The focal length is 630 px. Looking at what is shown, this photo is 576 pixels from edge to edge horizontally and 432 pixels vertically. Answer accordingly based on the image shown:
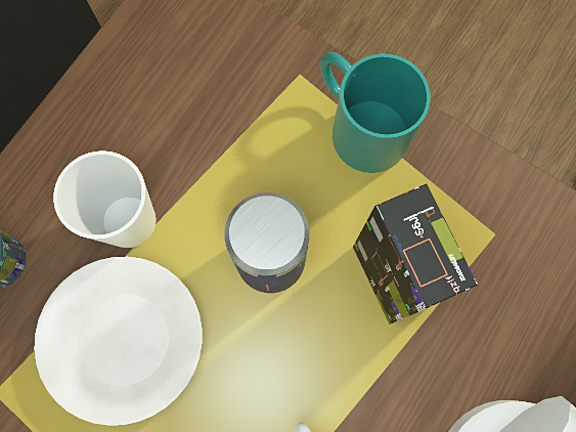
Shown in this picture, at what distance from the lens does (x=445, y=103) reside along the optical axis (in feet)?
5.454

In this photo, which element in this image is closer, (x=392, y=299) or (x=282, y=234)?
(x=282, y=234)

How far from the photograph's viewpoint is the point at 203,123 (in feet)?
2.079

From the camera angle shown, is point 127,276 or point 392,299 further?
point 127,276

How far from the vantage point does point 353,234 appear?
60.6 centimetres

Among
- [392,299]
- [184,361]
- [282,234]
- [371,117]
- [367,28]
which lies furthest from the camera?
[367,28]

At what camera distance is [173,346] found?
1.882ft

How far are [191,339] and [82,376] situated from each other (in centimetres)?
10.4

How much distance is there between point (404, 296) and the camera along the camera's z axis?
47.7 centimetres

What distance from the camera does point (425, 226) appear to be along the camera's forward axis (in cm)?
44.7

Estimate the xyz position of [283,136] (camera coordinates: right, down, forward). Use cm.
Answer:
(-0.4, -7.9, 63.0)

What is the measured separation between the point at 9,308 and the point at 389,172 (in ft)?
1.260

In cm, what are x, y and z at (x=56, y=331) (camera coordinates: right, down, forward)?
(-20.9, 10.4, 57.1)

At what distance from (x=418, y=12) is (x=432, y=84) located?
215 millimetres

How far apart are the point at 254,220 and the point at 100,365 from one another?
215 millimetres

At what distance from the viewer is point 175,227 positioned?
1.993 feet

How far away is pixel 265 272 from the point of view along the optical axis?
476 mm
